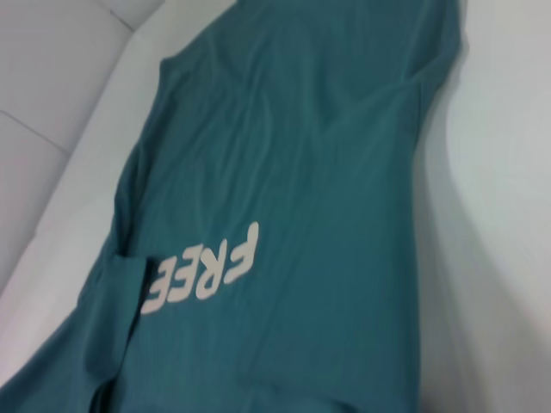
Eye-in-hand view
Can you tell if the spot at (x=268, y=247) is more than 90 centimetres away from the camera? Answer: No.
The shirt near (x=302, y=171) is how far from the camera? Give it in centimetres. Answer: Approx. 40.0 centimetres.
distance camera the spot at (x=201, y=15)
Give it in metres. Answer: Approx. 0.903 metres.
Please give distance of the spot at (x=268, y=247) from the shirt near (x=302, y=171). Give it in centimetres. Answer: Approx. 6.5 centimetres.
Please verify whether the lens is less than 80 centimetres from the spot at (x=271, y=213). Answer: Yes.
